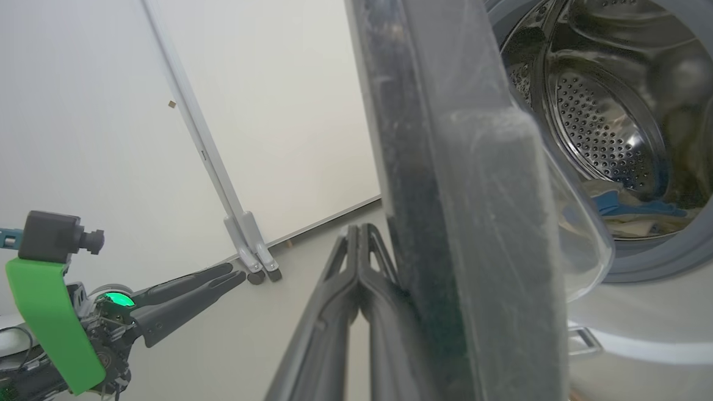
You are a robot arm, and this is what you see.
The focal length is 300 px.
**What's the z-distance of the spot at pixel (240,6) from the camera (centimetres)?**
100

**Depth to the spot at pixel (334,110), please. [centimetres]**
131

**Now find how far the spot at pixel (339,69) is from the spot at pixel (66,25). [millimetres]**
868

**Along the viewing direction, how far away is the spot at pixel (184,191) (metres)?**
1.06

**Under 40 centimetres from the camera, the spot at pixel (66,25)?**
No.

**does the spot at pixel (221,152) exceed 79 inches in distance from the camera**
No.

